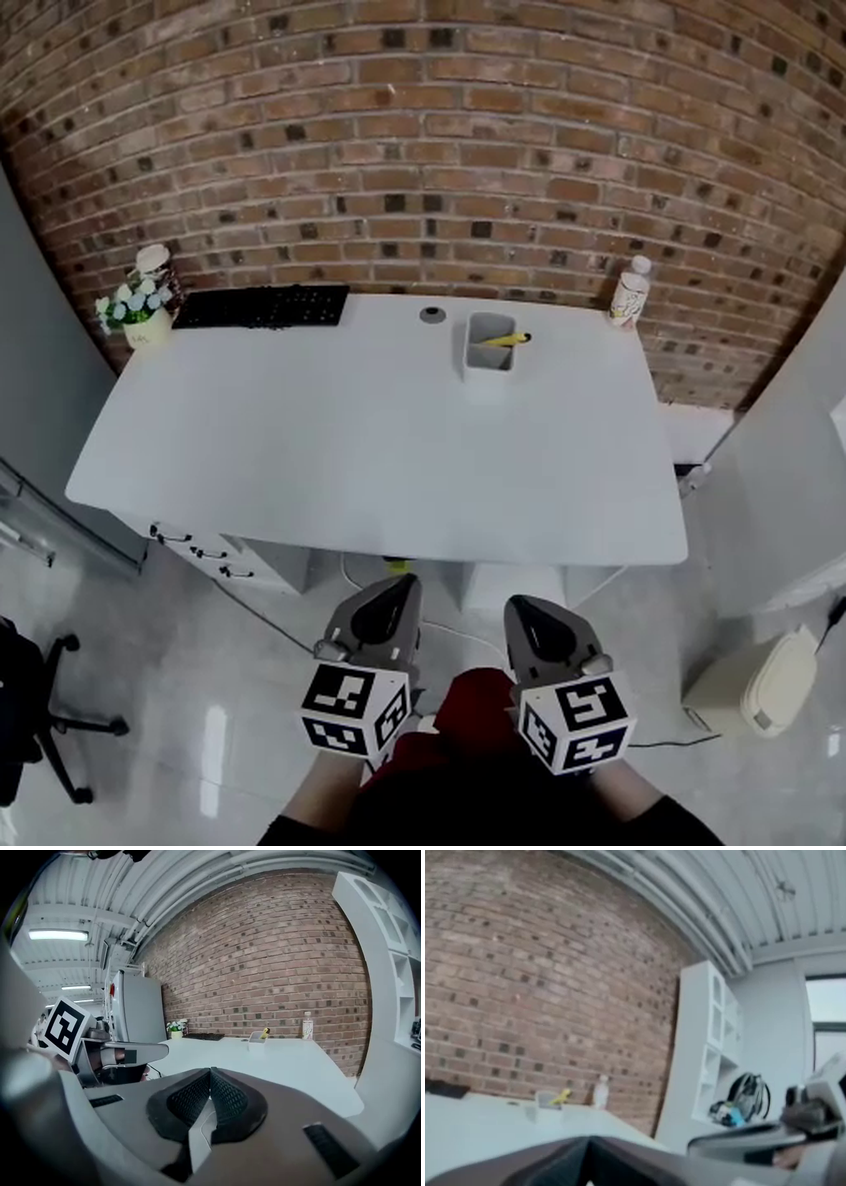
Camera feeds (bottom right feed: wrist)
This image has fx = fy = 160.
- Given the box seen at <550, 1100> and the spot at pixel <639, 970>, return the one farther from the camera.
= spot at pixel <639, 970>
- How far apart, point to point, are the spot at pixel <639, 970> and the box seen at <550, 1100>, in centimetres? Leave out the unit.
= 99.8
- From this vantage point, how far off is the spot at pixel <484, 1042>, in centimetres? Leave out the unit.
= 47.8
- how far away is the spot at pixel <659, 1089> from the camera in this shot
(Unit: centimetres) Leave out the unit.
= 118.1
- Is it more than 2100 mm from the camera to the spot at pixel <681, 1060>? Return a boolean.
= false
